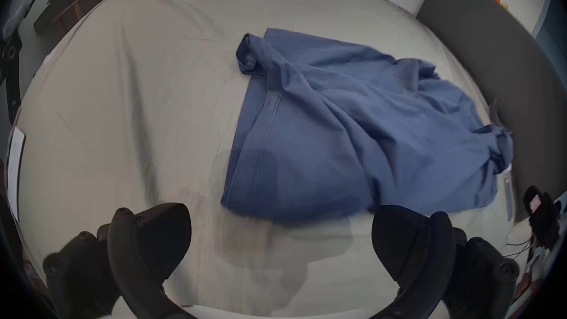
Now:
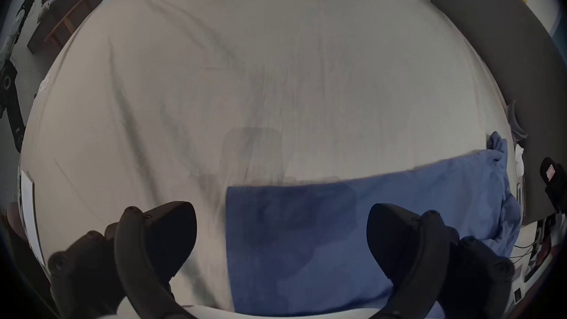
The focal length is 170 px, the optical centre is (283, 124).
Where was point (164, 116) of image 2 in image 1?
[162, 71]
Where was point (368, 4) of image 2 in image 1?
[344, 11]
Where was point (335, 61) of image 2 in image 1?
[302, 45]
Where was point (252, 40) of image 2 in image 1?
[238, 28]
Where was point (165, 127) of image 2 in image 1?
[162, 78]
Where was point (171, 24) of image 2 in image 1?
[176, 15]
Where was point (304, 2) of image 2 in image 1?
[286, 6]
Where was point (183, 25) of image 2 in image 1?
[186, 16]
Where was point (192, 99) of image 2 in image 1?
[186, 61]
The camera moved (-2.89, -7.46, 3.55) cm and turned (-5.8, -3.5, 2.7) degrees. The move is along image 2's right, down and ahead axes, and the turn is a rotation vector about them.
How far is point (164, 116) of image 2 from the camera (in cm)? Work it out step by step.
In image 1: (162, 71)
Lens distortion: too large to triangulate
Estimated depth ≈ 15.4 cm
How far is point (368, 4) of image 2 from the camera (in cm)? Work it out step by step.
In image 1: (344, 11)
Lens distortion: too large to triangulate
Estimated depth ≈ 33.0 cm
